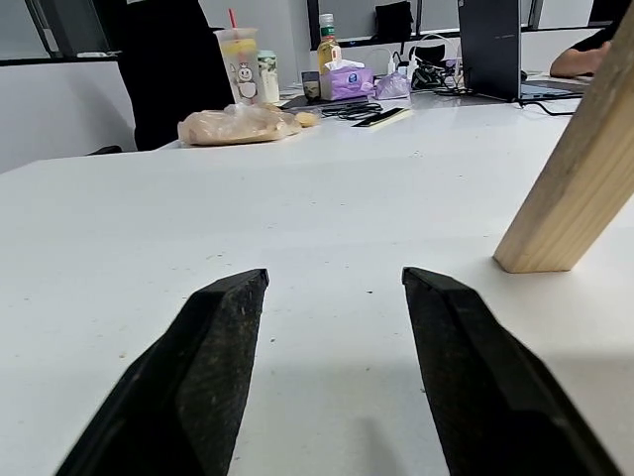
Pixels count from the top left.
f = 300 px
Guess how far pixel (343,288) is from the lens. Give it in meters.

0.167 m

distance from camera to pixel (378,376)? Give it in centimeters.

11.9 cm

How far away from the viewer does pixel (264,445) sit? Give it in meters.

0.099 m

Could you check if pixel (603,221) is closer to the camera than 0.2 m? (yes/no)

yes

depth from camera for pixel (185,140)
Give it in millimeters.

541 mm

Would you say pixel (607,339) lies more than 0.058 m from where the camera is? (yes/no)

yes

